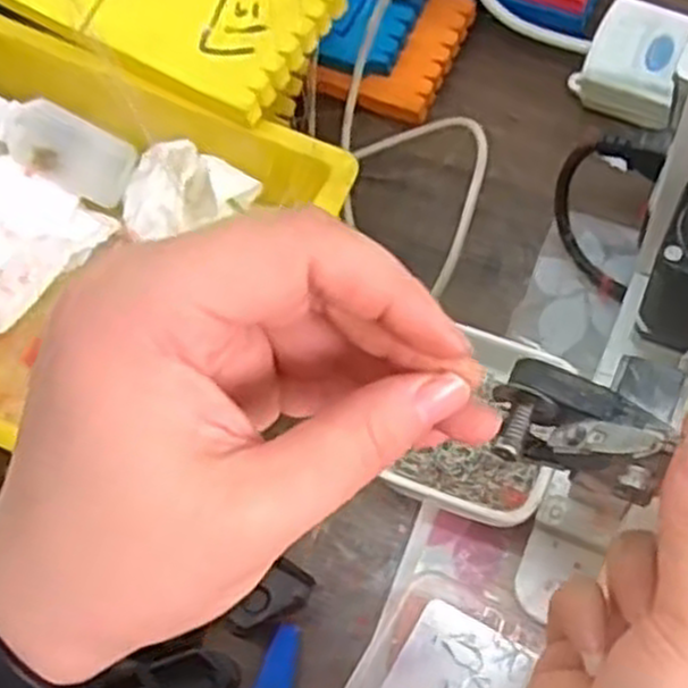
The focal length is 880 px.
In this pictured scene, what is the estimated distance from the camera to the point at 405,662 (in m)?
0.369

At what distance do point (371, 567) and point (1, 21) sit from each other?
1.042ft

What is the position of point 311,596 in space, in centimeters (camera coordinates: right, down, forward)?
(-1.4, 11.5, 39.5)

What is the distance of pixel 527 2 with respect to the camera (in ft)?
1.690

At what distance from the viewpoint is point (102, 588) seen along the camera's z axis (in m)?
0.198

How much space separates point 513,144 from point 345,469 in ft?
1.119

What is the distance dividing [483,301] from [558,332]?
0.142 feet

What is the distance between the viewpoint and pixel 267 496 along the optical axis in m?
0.196

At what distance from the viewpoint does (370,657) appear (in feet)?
1.219

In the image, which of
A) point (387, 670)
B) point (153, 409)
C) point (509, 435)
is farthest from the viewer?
point (387, 670)

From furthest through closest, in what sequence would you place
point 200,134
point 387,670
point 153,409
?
point 200,134
point 387,670
point 153,409

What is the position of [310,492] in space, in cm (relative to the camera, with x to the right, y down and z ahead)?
(-0.7, 3.4, 20.0)

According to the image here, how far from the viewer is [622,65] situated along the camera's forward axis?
462 mm

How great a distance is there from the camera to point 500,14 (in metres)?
0.513

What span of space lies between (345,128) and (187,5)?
9.2 cm

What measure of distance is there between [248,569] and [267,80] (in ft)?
0.908

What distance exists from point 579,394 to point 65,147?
12.15 inches

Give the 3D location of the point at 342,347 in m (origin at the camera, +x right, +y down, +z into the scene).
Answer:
(0.001, 0.002, 0.227)

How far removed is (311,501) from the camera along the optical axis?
0.660 feet

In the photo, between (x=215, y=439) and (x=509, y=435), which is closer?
(x=215, y=439)

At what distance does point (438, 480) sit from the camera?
39.4cm

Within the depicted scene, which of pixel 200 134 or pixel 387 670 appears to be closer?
pixel 387 670
